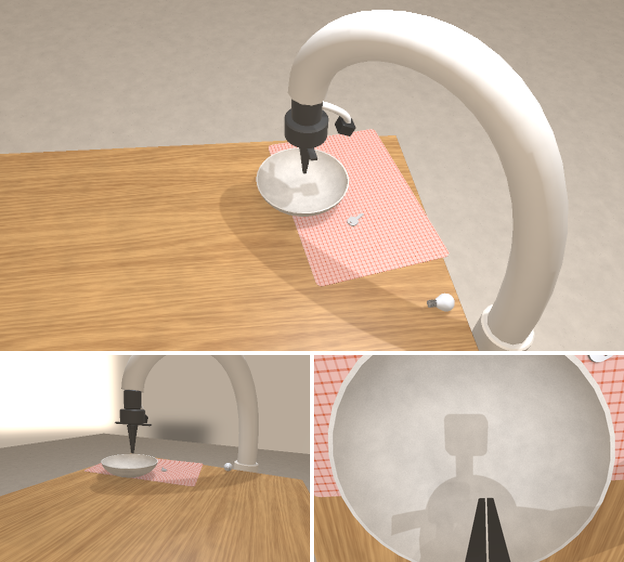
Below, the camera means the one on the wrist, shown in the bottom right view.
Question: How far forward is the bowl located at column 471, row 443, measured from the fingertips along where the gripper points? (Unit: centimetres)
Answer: 7.2

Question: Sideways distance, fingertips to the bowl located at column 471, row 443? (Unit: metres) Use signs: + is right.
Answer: -0.012

